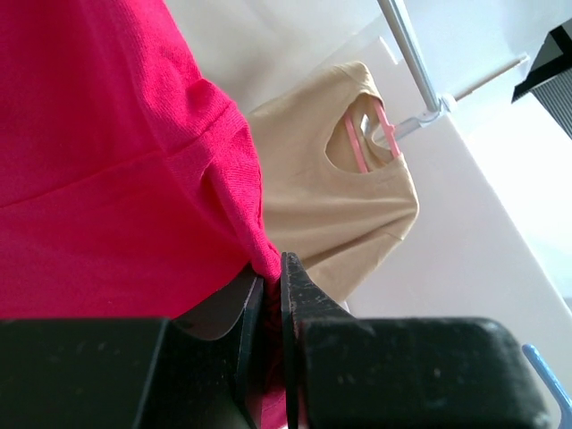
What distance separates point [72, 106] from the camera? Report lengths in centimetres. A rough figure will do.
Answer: Depth: 14cm.
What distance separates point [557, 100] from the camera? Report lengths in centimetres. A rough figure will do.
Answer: Depth: 203cm.
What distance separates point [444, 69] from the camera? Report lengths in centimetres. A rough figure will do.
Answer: Depth: 110cm.
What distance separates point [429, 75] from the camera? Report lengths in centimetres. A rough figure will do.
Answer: Depth: 47cm.
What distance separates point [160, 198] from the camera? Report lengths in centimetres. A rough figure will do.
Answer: Depth: 14cm.
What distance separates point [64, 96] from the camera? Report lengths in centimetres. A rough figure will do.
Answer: Depth: 14cm.
